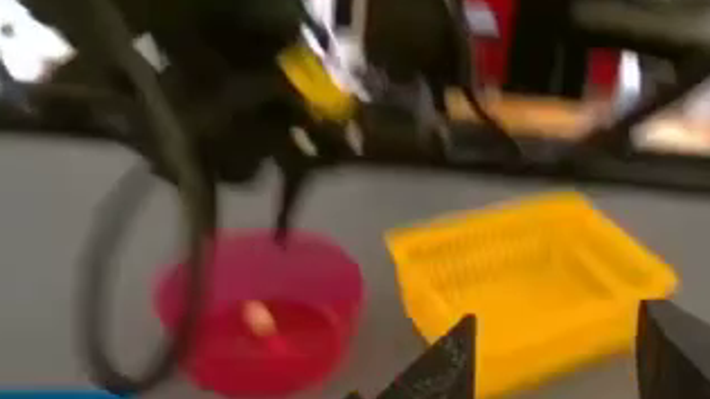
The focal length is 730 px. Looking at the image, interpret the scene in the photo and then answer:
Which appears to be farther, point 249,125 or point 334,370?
point 334,370

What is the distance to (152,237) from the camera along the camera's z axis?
21.58 inches

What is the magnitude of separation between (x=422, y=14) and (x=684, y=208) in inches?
11.01

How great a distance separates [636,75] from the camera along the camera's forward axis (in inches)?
35.91

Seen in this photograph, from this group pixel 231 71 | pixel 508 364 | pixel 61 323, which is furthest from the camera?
pixel 61 323

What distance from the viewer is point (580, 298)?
49.3 cm

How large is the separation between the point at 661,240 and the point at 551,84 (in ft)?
1.441

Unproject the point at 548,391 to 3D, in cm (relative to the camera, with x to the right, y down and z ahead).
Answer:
(11.7, 11.5, 42.5)

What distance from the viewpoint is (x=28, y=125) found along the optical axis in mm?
676

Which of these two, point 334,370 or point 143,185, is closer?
point 334,370

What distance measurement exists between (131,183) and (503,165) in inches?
11.99

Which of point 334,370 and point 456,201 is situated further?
point 456,201

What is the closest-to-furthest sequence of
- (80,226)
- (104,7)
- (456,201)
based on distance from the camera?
(104,7) < (80,226) < (456,201)

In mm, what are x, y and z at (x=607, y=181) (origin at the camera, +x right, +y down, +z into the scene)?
(225, -16, 626)

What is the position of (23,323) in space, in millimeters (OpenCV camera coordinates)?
(-195, 74, 471)

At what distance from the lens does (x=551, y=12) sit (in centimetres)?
91.2

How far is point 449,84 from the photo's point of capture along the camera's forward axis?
24.20 inches

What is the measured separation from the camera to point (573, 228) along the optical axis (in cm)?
50.4

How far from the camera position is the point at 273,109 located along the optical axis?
0.307 meters

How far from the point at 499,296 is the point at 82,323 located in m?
0.263

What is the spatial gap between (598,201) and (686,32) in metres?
0.390

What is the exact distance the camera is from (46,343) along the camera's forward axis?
0.456m

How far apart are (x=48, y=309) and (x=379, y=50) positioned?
1.008 feet
